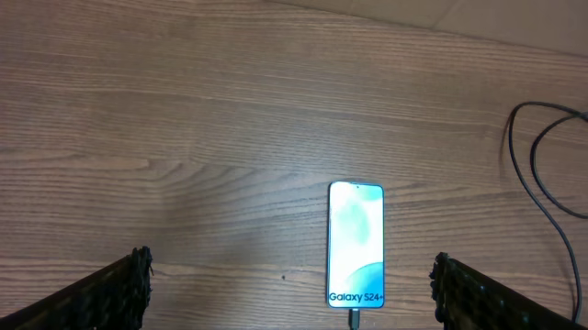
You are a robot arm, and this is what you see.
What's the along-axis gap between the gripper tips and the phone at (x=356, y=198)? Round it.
Around 26 cm forward.

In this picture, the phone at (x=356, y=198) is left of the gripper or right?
Easy: right.

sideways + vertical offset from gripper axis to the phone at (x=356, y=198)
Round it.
Move the gripper 8 cm right and 14 cm down.

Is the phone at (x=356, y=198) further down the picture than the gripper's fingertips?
No.

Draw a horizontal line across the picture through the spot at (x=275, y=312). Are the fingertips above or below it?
In the picture, the fingertips are above the spot at (x=275, y=312).

